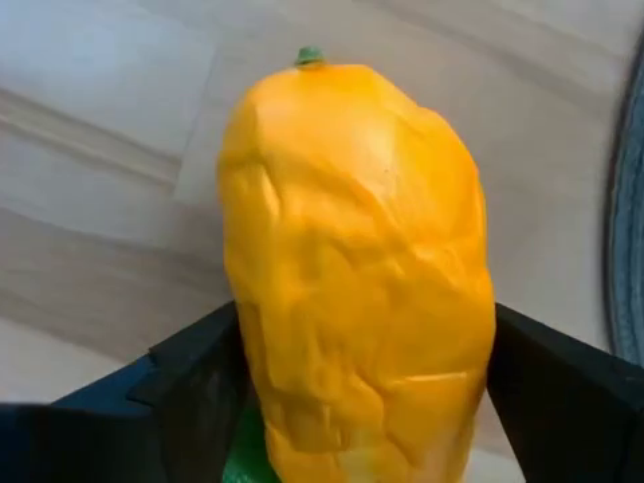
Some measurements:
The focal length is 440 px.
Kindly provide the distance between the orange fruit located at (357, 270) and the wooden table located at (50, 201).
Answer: 100 millimeters.
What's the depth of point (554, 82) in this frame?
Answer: 113 millimeters.
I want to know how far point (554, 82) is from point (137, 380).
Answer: 119 millimeters.
